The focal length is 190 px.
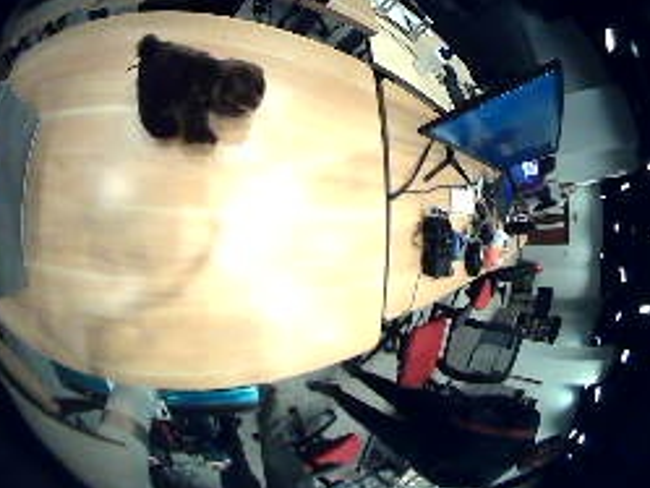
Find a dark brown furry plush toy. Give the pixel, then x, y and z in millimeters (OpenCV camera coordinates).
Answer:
[197, 87], at (-163, -189, 163)

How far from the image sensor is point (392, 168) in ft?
1.708

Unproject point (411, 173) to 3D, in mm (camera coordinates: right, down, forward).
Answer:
(276, -209, 566)

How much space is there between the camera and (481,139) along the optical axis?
47.0 cm

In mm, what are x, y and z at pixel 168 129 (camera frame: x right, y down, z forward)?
(-214, -144, 185)

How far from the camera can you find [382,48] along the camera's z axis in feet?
1.565

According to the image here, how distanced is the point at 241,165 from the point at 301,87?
0.213 meters

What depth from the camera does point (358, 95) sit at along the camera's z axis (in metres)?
0.387

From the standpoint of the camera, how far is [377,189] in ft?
1.419

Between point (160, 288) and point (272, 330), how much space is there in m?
0.198

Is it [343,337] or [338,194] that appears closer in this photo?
[338,194]

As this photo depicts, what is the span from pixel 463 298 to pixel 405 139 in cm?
235.7

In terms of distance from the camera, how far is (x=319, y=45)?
0.316 m

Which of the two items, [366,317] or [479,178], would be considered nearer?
[366,317]

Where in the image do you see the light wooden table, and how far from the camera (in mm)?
(267,238), 319 mm

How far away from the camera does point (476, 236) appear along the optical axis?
85.6 centimetres

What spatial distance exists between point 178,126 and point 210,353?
14.28 inches

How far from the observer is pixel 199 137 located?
0.679ft

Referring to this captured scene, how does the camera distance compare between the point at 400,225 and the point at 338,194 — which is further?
the point at 400,225

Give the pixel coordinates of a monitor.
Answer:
(502, 121)

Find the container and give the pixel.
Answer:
(1, 173)
